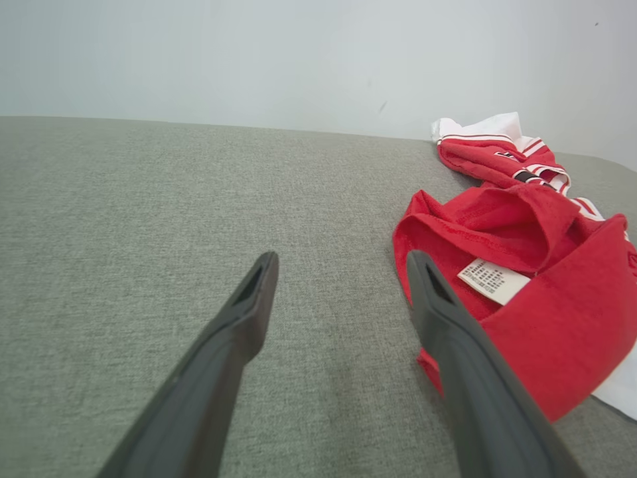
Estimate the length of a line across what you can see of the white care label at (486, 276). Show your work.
Real size ≈ 3.0 cm
Endpoints: (467, 267), (517, 292)
Size in the image = √((517 - 467)² + (292 - 267)²) = 56 px
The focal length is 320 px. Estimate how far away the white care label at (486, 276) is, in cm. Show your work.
Distance = focal length × real size / size in the image = 320 × 3.0 / 56 = 17.1 cm
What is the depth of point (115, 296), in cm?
16.0
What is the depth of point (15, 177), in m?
0.220
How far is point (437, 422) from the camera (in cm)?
14.7
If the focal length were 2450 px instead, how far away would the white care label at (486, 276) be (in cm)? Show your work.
Distance = focal length × real size / size in the image = 2450 × 3.0 / 56 = 131.2 cm
